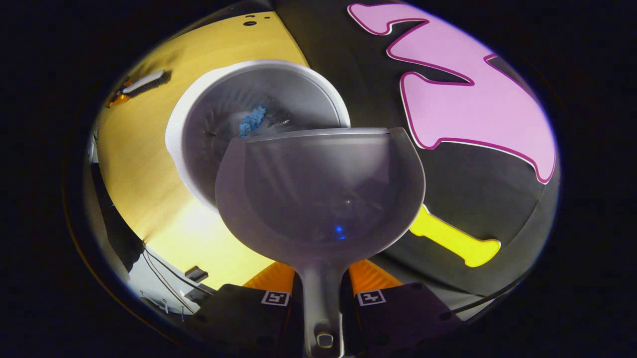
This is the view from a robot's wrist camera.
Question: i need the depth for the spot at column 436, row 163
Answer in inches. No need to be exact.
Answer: 9 inches, roughly.

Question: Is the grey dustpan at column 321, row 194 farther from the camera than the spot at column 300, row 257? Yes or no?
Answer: yes

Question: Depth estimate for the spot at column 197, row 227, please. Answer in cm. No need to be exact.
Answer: About 34 centimetres.

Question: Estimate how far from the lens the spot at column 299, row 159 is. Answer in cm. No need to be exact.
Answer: 17 centimetres or so.

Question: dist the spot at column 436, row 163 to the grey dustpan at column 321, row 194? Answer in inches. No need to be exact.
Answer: About 9 inches, straight-line.

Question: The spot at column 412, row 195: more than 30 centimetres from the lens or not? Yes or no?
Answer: no

